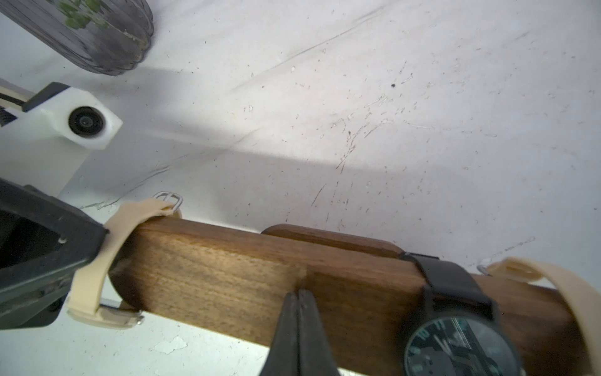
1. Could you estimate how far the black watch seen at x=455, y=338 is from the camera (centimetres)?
Approximately 7.6 centimetres
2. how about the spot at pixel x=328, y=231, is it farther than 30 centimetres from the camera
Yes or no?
No
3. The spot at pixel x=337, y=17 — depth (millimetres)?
Approximately 202 millimetres
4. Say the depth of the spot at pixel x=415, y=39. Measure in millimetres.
Approximately 187 millimetres
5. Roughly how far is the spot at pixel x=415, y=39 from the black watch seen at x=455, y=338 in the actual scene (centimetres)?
Approximately 20.9 centimetres
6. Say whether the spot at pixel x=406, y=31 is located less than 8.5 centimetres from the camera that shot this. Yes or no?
No
